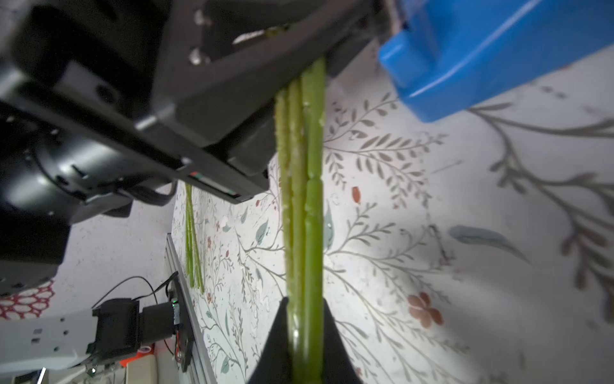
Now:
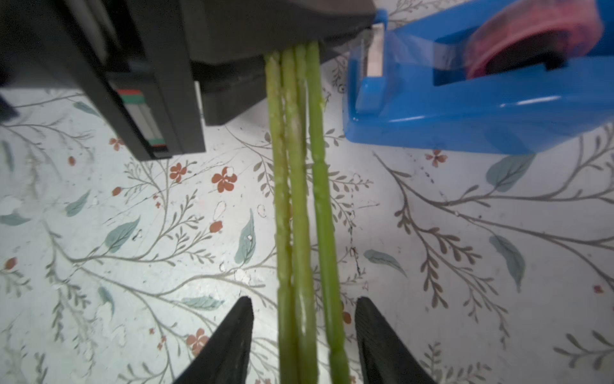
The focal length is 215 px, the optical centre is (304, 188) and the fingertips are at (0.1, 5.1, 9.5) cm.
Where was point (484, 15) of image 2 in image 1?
out of view
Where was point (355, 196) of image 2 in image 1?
[425, 159]
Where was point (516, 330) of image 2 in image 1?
out of view
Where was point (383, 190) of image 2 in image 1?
[465, 140]
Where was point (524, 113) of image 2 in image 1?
out of view
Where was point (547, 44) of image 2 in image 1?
out of view
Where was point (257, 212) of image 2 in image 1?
[332, 200]
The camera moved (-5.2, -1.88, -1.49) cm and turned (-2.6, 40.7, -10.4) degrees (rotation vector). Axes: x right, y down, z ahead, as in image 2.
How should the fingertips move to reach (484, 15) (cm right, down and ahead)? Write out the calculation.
Same point in image 1: out of view, so can't triangulate
Estimated depth ≈ 9.5 cm
Right of the camera ≈ 8.0 cm
Down from the camera ≈ -7.1 cm
Offset = (right, down, depth) - fingertips = (8.0, -7.1, 9.5) - (0.1, 5.1, 9.5) = (7.9, -12.2, 0.0) cm
Between the fingers? no
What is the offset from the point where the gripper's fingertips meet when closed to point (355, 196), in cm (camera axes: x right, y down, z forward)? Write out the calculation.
Same point in image 1: (425, 159)
Lens distortion: small
Corrected for the turn = (425, 159) rotated by (2.6, -40.7, 10.4) degrees = (266, 159)
Shift in x = 266 - 355 = -89 px
Pixels from centre = 266 - 304 = -38 px
Depth = (focal length * move right - pixels from centre * move ahead) / shift = (215 * (-5.2) - (-38) * (-1.49)) / (-89) = (-1118 - 56.62) / (-89) = -1174.62 / (-89) = 13.2 cm
Right of the camera = (x - centre x) * depth / focal length = (355 - 304) * 13.2 / 215 = 3.1 cm
Down from the camera = (y - centre y) * depth / focal length = (196 - 188) * 13.2 / 215 = 0.5 cm
Offset = (right, down, depth) - fingertips = (3.1, 0.5, 13.2) - (0.1, 5.1, 9.5) = (3.0, -4.6, 3.7) cm
Between the fingers? no
